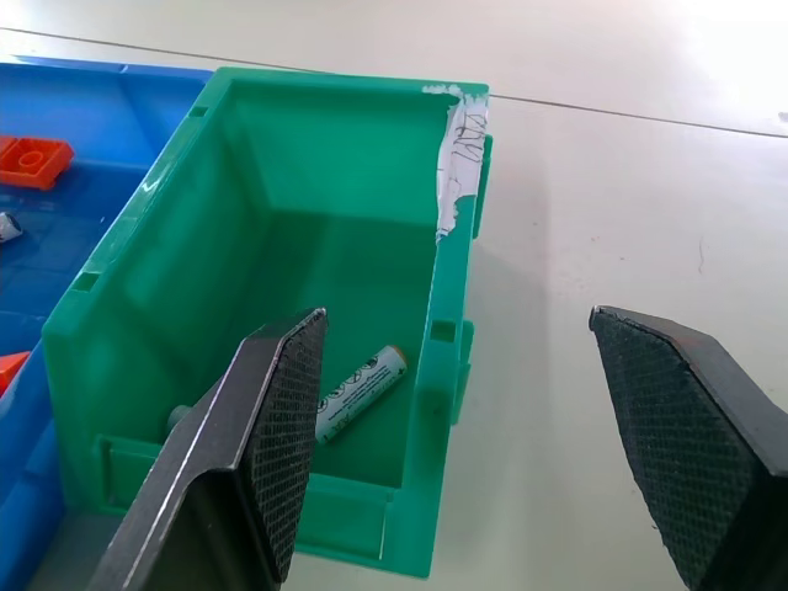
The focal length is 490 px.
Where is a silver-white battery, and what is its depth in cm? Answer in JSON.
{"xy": [376, 376], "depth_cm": 19.7}
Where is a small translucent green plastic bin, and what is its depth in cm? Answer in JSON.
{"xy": [286, 202], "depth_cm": 25.9}
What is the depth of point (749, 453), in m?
0.057
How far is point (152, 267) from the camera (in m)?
0.175
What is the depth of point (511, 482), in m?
0.181
